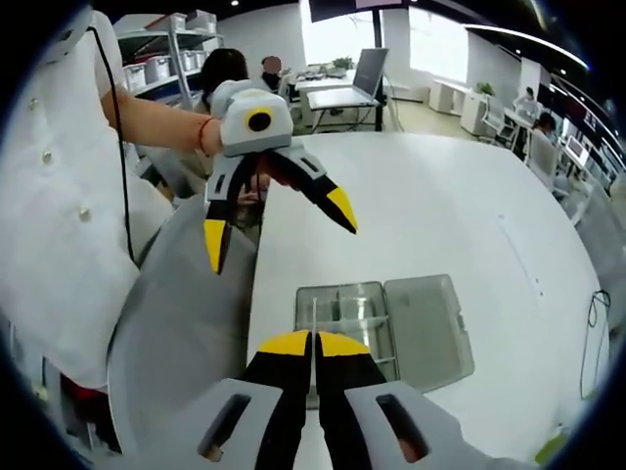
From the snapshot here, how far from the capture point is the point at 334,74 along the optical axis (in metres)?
2.06

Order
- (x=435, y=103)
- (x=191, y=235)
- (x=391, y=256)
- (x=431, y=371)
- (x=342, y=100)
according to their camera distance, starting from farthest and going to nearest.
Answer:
1. (x=435, y=103)
2. (x=342, y=100)
3. (x=391, y=256)
4. (x=191, y=235)
5. (x=431, y=371)

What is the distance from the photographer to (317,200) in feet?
0.71

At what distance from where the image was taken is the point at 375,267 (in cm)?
33.1

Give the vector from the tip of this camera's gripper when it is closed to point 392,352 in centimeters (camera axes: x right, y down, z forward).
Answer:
(9.1, 7.4, 8.6)

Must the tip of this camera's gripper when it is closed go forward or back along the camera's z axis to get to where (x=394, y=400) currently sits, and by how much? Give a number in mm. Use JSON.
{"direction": "back", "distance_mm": 78}

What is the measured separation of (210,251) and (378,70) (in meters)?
0.83

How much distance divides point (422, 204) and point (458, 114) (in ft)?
15.43

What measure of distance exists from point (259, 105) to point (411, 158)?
0.54 metres

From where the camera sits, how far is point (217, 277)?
0.29m

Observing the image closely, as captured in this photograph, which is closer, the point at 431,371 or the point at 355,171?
the point at 431,371

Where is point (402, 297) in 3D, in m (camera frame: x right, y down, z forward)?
(0.124, 0.080, 0.264)

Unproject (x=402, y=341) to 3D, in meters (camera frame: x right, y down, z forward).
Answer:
(0.113, 0.130, 0.225)

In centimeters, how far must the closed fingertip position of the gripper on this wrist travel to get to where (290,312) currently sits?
18.2

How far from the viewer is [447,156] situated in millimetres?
560

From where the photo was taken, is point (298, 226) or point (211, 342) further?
point (298, 226)

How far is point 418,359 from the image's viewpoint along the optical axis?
0.21 m

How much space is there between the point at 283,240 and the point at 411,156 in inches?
18.81

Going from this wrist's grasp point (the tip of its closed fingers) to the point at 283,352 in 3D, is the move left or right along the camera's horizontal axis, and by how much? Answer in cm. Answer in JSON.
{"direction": "left", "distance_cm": 1.8}

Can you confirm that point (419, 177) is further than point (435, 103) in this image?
No

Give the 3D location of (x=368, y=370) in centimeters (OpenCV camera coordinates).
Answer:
(2.1, 5.1, 6.8)

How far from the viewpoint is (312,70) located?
230.6cm

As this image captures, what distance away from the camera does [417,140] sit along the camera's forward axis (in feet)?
2.09

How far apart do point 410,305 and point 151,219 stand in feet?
1.23

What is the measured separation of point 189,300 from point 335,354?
24.8cm

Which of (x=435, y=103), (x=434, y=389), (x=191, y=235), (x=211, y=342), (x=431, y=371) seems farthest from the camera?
(x=435, y=103)

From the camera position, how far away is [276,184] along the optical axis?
50.9 cm
